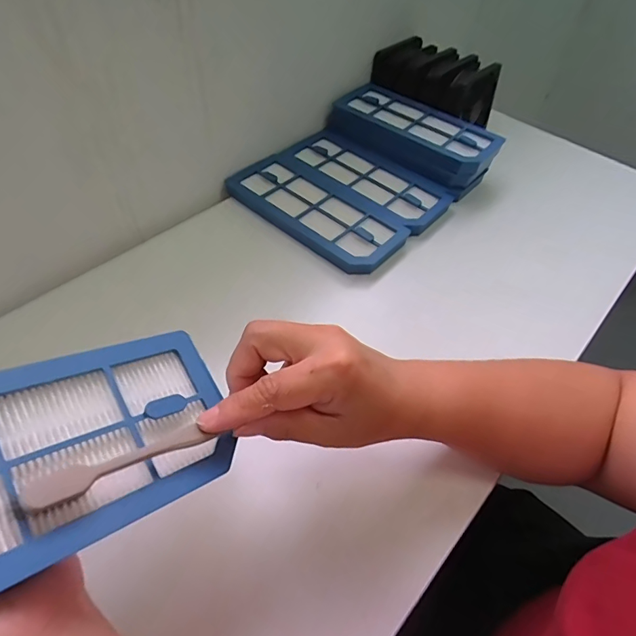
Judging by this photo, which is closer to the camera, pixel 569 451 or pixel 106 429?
pixel 106 429

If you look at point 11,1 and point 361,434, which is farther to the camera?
point 11,1

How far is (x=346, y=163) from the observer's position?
0.545 metres

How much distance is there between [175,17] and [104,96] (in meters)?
0.090

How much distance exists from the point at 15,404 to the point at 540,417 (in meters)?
0.294

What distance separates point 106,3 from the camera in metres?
0.324

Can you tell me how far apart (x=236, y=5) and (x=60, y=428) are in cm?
38.5

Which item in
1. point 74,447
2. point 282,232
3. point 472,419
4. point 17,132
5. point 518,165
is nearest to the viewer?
point 74,447

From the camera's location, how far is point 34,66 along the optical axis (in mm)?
312

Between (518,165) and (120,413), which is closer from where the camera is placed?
(120,413)

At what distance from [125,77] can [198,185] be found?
13.1 cm

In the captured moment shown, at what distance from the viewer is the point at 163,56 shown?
1.239 feet

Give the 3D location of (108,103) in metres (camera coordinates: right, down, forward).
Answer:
(-0.177, -0.181, 0.365)

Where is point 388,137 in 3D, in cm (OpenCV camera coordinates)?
(8.8, -22.3, 53.5)

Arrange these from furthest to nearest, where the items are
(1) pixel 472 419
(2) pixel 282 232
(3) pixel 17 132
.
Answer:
1. (2) pixel 282 232
2. (3) pixel 17 132
3. (1) pixel 472 419

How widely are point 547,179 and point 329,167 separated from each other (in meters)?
0.338

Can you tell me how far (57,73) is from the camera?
0.325 meters

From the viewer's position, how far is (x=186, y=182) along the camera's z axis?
0.463 meters

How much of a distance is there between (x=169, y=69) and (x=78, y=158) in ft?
0.373

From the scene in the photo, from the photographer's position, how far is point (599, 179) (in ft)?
2.008

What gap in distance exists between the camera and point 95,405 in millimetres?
213

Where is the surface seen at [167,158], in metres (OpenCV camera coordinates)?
(-0.150, -0.160, 0.433)

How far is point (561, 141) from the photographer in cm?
64.0
